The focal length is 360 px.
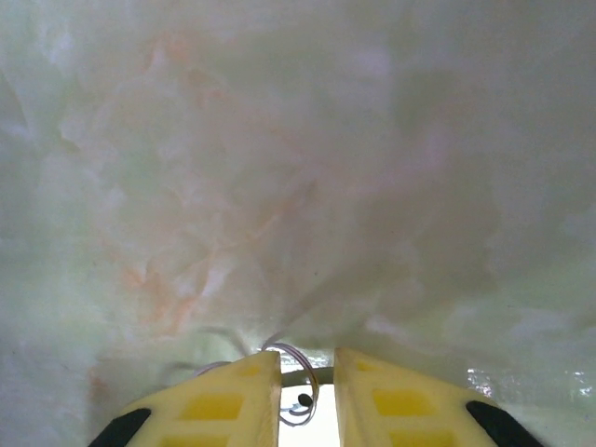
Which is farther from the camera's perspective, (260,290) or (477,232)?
(260,290)

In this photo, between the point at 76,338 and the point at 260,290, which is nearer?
the point at 260,290

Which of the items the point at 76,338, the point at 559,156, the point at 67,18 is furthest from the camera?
the point at 76,338

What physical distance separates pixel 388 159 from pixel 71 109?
9.3 centimetres

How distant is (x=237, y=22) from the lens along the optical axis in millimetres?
86

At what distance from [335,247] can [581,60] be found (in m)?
0.063

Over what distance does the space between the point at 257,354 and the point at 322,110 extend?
60mm

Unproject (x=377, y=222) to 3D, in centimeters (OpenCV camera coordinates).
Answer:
(1.9, -0.1, 8.7)

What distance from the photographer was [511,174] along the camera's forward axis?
3.02 inches

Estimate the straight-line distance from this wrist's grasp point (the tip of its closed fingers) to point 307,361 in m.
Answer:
0.010

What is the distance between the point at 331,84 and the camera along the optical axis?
8.3 cm

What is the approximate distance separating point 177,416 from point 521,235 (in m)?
0.078

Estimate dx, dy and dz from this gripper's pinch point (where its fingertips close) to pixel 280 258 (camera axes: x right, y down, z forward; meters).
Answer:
(-0.007, -0.027, 0.004)

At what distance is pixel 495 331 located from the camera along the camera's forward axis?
8.5 cm

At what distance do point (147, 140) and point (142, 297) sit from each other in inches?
1.94

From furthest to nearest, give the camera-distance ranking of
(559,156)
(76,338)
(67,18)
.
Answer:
(76,338) → (67,18) → (559,156)

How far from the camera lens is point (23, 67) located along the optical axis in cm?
10.8

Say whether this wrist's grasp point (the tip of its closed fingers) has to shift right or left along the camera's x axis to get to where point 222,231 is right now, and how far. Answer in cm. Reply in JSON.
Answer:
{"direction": "left", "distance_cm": 2.3}

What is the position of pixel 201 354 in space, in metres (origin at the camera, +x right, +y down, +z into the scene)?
(-0.031, 0.041, 0.113)

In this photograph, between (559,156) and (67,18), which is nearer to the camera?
(559,156)

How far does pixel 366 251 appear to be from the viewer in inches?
3.54

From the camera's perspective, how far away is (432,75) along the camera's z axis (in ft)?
0.252

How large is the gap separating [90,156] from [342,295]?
0.278ft

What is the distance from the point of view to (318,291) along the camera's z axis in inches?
3.79

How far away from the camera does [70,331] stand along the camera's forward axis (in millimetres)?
129

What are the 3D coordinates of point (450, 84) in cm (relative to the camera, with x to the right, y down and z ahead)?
(3.2, -3.0, 7.6)

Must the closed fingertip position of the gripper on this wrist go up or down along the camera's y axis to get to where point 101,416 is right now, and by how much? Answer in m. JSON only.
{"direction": "down", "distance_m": 0.036}
